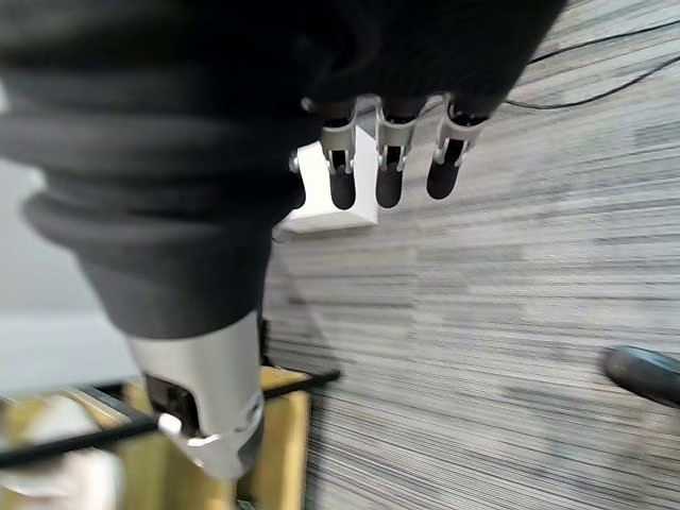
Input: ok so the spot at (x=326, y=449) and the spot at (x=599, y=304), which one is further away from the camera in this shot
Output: the spot at (x=326, y=449)
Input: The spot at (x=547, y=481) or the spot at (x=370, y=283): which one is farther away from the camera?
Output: the spot at (x=370, y=283)
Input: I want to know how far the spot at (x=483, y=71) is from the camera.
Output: 65 millimeters
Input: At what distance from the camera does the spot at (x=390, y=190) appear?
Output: 182 millimeters
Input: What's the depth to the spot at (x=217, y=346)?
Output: 65 millimeters
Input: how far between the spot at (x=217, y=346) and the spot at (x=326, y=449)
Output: 775 millimeters
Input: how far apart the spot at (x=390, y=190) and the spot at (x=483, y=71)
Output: 118 millimeters
